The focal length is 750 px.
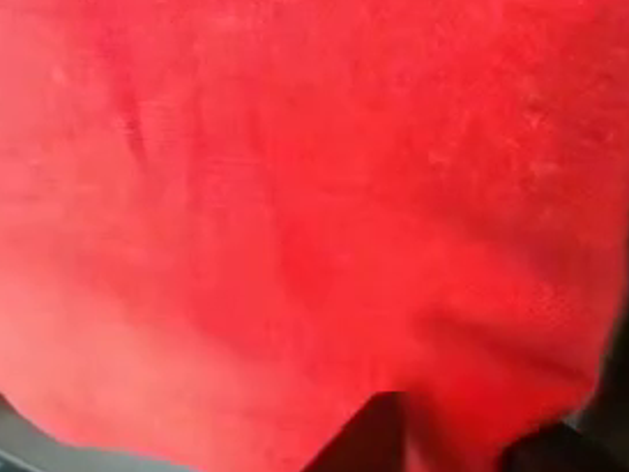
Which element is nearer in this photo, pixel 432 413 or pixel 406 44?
pixel 406 44

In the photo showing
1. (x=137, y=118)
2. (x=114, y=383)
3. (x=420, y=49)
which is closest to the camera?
(x=420, y=49)

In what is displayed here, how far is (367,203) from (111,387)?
0.250 ft

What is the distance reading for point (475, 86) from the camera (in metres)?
0.068

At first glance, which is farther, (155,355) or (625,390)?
(155,355)

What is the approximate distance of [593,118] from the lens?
6.6cm

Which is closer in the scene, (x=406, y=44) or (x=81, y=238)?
(x=406, y=44)

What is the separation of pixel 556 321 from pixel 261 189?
0.037m

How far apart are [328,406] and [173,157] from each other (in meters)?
0.046

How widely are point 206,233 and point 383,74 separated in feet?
0.123

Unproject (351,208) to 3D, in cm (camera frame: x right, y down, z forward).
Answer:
(0.4, -0.3, 8.6)

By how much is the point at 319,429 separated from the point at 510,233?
56 millimetres

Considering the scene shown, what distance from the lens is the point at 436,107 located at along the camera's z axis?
0.235ft

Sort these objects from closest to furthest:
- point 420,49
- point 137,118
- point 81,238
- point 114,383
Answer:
point 420,49, point 137,118, point 81,238, point 114,383

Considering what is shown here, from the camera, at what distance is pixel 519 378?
88 millimetres

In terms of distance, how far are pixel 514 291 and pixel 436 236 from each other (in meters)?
0.011

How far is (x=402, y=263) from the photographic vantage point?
0.288ft

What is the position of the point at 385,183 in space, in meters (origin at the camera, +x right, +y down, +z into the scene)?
(0.008, -0.006, 0.081)

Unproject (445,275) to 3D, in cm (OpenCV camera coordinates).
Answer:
(1.5, 0.5, 8.5)

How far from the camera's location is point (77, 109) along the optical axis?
9.2cm

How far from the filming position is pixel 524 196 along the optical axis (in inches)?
2.93

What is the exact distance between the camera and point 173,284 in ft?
0.360

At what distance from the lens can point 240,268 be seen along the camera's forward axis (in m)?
0.101
